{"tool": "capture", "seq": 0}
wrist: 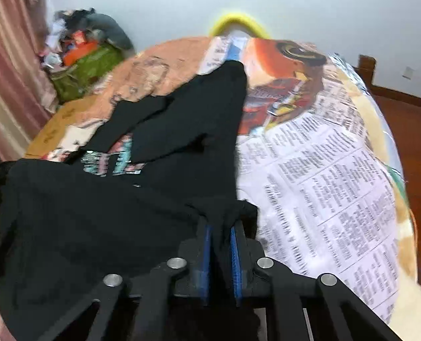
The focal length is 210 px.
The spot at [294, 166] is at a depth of 19.7 centimeters.
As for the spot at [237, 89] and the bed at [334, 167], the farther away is the spot at [237, 89].
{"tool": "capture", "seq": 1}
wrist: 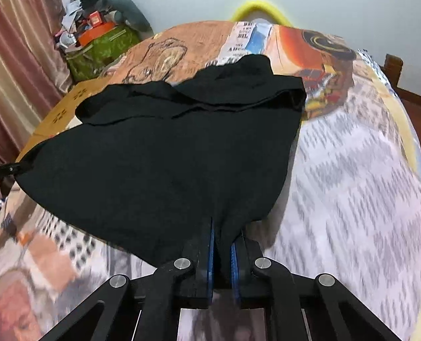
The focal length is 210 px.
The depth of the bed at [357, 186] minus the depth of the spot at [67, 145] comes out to -13.7 centimeters.
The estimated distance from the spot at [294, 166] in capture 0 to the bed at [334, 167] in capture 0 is 4.3 centimeters.
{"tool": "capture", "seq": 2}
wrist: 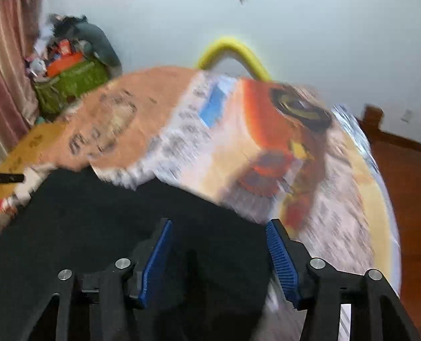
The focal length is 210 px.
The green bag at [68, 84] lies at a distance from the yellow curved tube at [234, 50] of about 113.3 centimeters.
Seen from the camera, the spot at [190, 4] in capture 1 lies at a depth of 107.3 centimeters.
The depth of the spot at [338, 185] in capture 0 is 16.1 centimeters.
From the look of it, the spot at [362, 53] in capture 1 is 36.9 centimeters from the camera.
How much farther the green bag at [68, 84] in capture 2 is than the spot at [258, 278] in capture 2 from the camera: 94.6 centimeters.
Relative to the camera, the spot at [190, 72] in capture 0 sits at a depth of 50.1 centimeters.
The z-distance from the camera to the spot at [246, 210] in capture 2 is 20.2 centimeters.
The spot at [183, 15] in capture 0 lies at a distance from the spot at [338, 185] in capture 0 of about 148.0 centimeters.
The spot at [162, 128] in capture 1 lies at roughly 22.6 centimeters from the camera.
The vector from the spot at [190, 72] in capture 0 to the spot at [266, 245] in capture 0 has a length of 48.3 centimeters.
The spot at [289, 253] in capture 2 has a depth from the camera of 8.1 centimeters.
